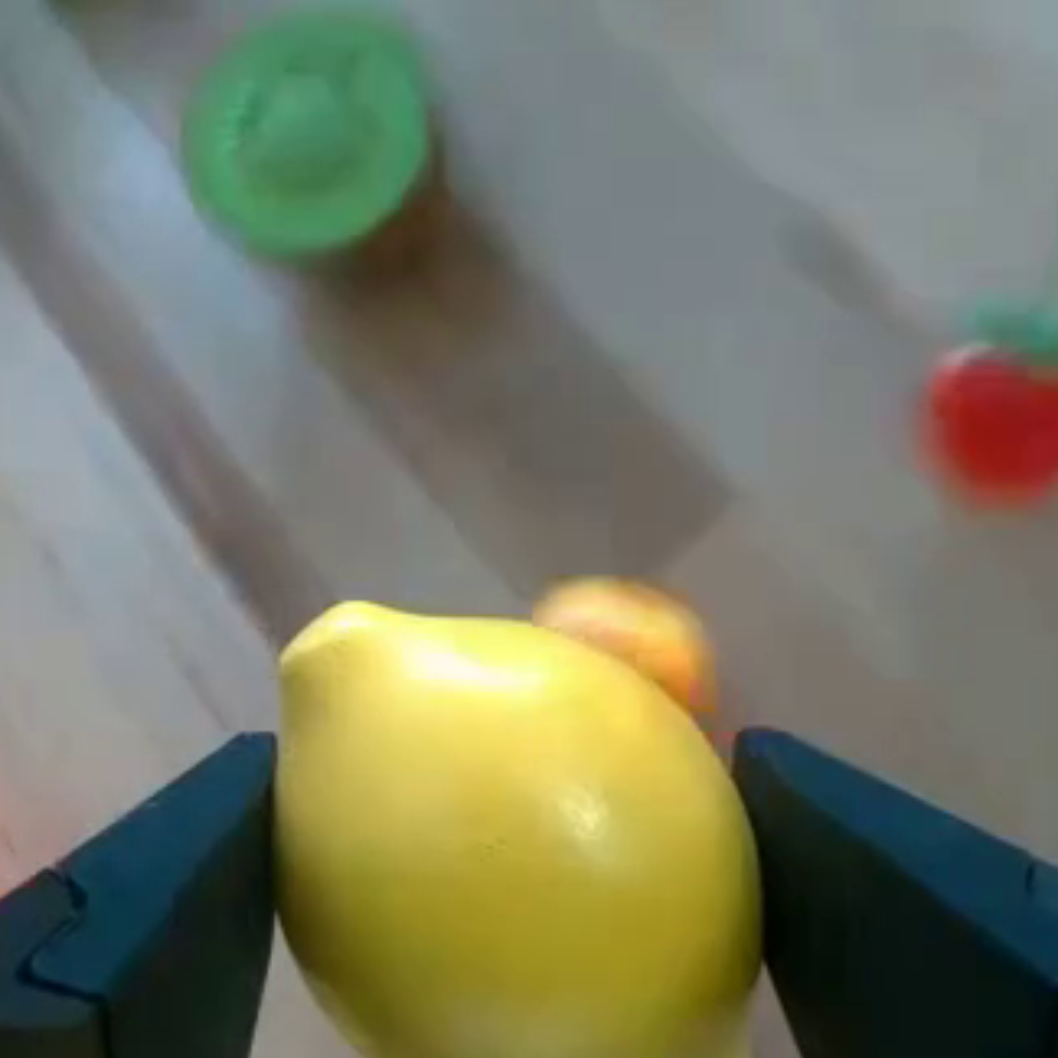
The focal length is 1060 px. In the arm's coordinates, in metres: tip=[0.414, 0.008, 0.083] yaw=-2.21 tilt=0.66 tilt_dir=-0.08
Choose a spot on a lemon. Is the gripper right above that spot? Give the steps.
Lemon: pixel (514, 827)
Going straight down, the gripper lands at: (526, 768)
Offset right in the picture ≈ 0.006 m
Offset up in the picture ≈ -0.005 m
Picture right, in the arm's axes = (cos(yaw), sin(yaw)) = (cos(-2.21), sin(-2.21)) = (-0.597, -0.803)
Picture up, in the arm's axes = (-sin(yaw), cos(yaw)) = (0.803, -0.597)
Move = offset right × picture right + offset up × picture up = 0.006 × (-0.597, -0.803) + (-0.005) × (0.803, -0.597) = (-0.008, -0.002) m
Target = tip + move = (0.414, 0.008) + (-0.008, -0.002) = (0.406, 0.006) m
Distance to move = √((-0.008)² + (-0.002)²) = 0.008 m
Lined up (within 0.02 m)? 0.008 < 0.02, so yes
